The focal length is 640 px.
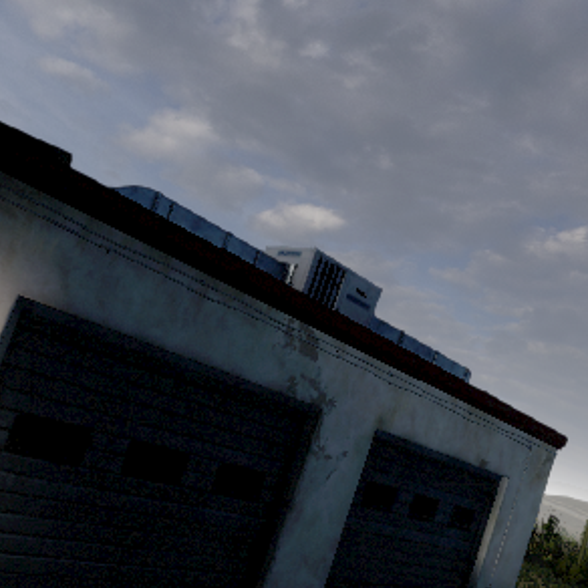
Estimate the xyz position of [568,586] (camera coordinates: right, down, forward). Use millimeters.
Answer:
(14298, 15307, 31953)

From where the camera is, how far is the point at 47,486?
537 centimetres

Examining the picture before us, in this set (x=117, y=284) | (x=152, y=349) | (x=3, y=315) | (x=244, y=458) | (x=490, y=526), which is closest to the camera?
(x=3, y=315)

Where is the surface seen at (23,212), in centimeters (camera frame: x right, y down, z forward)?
(-204, -59, 496)

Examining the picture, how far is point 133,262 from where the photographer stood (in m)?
5.58

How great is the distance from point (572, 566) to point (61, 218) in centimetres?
3726

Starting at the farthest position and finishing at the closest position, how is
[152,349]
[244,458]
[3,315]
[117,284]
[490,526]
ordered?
[490,526]
[244,458]
[152,349]
[117,284]
[3,315]

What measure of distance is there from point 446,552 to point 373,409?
3.35 m

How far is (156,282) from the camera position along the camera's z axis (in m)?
5.73

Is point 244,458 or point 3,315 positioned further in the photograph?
point 244,458

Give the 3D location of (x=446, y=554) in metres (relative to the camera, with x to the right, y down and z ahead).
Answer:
(2.34, 4.04, 9.52)

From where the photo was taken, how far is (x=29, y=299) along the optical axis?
5090 millimetres

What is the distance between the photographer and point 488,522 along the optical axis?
33.2ft

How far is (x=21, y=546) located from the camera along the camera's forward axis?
207 inches

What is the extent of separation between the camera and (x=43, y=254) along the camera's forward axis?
200 inches

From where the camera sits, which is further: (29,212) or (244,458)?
(244,458)

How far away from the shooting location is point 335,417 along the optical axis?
24.2 feet

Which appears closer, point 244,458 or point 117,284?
point 117,284

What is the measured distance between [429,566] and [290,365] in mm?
4594

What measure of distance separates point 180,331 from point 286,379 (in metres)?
1.45

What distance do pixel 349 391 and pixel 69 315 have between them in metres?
3.45

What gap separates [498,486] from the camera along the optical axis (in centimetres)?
1022

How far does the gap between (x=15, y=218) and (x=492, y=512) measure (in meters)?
8.51
